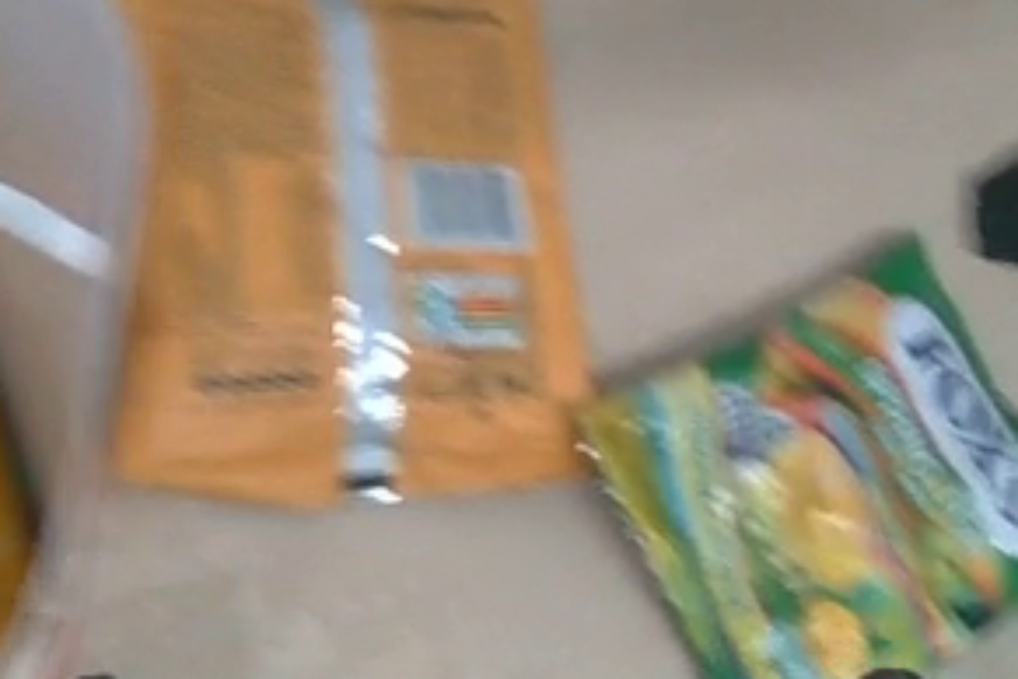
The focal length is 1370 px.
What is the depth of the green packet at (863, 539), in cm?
44.9
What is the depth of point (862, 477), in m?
0.456
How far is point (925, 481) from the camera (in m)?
0.464
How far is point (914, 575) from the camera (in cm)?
45.2
